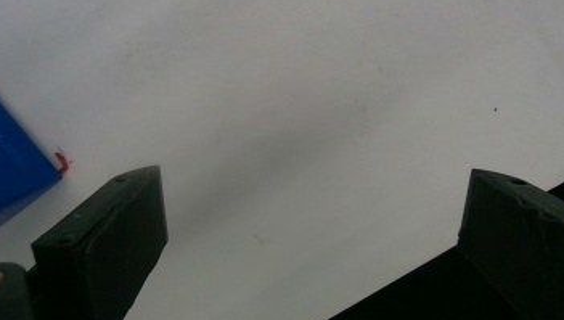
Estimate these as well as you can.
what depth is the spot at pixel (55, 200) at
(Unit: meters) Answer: ~0.169 meters
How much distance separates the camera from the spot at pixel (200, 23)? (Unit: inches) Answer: ~6.1 inches
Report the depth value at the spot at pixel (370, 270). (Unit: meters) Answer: ~0.187 meters
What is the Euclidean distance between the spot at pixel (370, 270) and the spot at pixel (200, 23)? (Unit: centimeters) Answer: ~15.0 centimeters
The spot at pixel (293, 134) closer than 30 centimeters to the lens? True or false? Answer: True
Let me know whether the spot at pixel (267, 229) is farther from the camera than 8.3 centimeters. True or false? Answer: True
